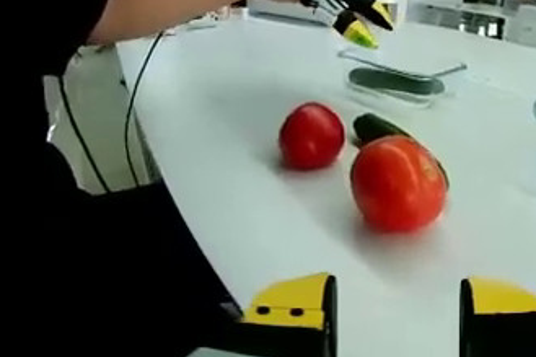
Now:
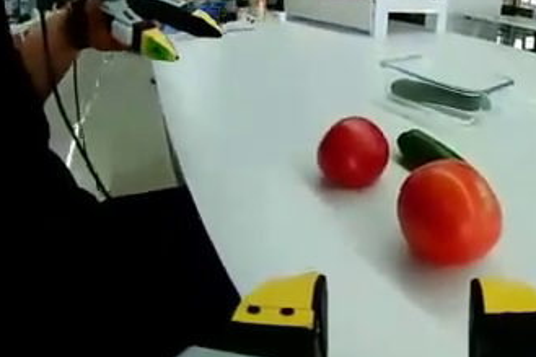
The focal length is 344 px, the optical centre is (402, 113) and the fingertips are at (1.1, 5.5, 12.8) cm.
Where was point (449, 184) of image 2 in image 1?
[394, 157]
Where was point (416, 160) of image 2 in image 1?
[367, 139]
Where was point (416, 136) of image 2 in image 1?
[370, 119]
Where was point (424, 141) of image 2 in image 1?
[378, 123]
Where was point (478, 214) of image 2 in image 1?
[421, 184]
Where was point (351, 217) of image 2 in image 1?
[310, 195]
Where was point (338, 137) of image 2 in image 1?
[297, 123]
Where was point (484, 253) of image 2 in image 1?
[430, 220]
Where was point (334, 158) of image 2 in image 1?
[294, 143]
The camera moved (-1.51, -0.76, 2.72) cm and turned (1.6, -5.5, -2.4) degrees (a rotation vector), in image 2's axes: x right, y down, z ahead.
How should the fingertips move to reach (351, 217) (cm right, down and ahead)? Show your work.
Same point in image 1: (310, 195)
Lens distortion: small
Without the rotation = (310, 195) rotated by (-1.6, 5.5, 2.4) degrees = (341, 200)
Shift in y = 200 - 217 = -17 px
Pixels from centre = 200 - 113 = 87 px
Depth = (focal length × move down - pixels from centre × move ahead) / shift = (344 × (-0.76) - 87 × 2.72) / (-17) = (-261.44 - 236.64) / (-17) = -498.08 / (-17) = 29.3 cm
Right of the camera ≈ -4.6 cm
Down from the camera ≈ 9.2 cm
Offset = (right, down, depth) - fingertips = (-4.6, 9.2, 29.3) - (1.1, 5.5, 12.8) = (-5.7, 3.7, 16.5) cm
Would the fingertips close on that exact spot? no
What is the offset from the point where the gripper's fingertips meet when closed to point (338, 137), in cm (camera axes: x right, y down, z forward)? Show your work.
Same point in image 1: (297, 123)
Lens distortion: small
Without the rotation = (297, 123) rotated by (-1.6, 5.5, 2.4) degrees = (332, 129)
Shift in y = 129 - 137 = -8 px, too small to triangulate
Depth ≈ 31.6 cm
Right of the camera ≈ -6.1 cm
Down from the camera ≈ 2.3 cm
Offset = (right, down, depth) - fingertips = (-6.1, 2.3, 31.6) - (1.1, 5.5, 12.8) = (-7.2, -3.2, 18.8) cm
Would the fingertips close on that exact spot? no
